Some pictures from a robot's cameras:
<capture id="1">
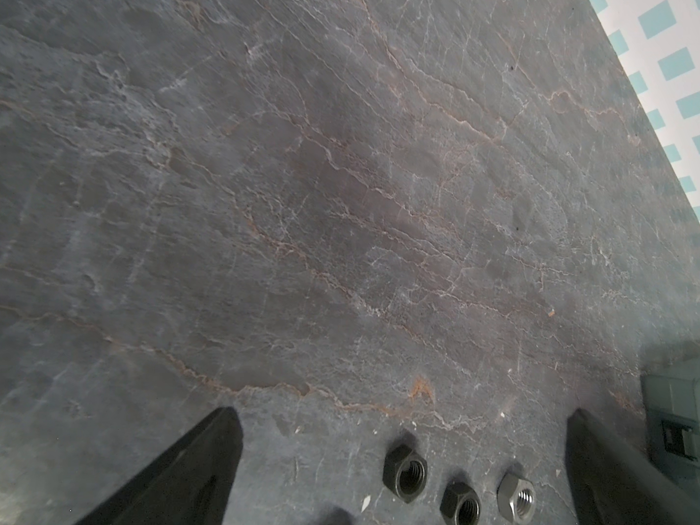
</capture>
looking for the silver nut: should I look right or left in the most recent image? right
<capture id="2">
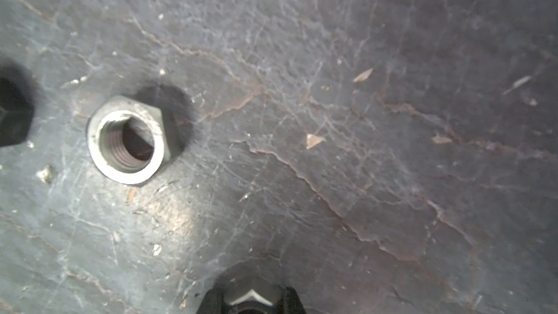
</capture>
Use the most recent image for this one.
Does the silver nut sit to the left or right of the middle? left
